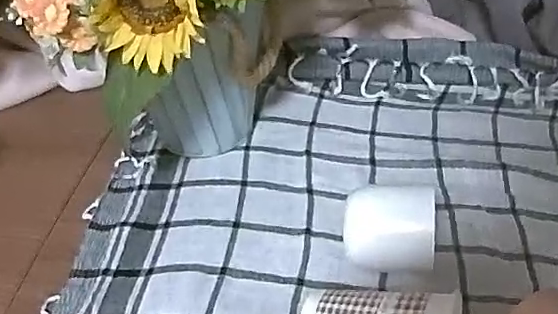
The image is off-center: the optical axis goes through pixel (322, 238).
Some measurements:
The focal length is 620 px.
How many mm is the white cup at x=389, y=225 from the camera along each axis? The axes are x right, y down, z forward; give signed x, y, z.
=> 49, -16, 425
